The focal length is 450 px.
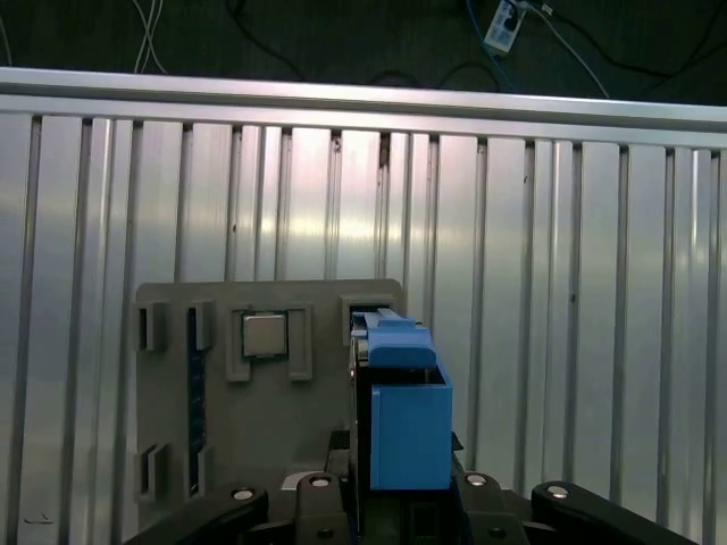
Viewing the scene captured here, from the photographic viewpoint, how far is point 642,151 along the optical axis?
0.374 m

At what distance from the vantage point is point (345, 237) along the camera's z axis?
0.364 meters

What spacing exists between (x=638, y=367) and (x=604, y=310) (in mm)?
55

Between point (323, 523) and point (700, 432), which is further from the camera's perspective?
point (700, 432)

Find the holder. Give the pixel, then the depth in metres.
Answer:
(170, 397), 0.346 metres

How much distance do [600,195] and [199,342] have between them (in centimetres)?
34.0

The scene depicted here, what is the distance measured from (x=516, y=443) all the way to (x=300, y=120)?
0.315 m

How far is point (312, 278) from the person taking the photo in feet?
1.184

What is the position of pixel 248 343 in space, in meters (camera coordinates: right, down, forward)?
(-0.085, 0.049, 0.339)

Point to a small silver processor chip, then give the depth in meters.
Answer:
[265, 335], 0.342 meters

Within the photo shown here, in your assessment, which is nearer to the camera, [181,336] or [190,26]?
[181,336]

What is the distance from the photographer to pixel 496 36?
1.217 metres

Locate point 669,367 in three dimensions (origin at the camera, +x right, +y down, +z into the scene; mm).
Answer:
(256, 74, 370)

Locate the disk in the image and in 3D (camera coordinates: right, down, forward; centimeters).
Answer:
(403, 414), at (1.1, 3.5, 11.5)

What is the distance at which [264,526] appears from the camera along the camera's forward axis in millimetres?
103

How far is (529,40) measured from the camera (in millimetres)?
1231

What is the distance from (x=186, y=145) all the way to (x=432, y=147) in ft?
0.661

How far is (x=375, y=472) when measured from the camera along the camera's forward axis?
4.48 inches

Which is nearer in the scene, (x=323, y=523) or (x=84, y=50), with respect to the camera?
(x=323, y=523)

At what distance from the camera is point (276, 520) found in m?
0.105
